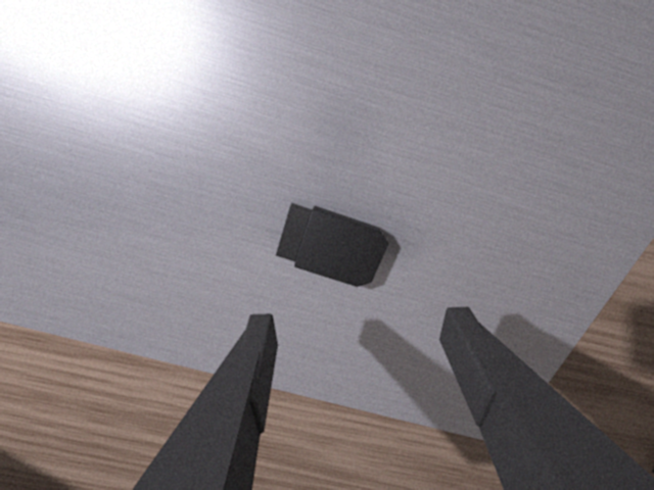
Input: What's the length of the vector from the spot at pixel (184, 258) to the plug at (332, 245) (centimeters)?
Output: About 7.6 cm, straight-line.
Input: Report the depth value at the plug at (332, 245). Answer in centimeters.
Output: Approximately 13.3 cm.
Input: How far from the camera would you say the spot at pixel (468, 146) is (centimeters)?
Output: About 12.4 cm from the camera.
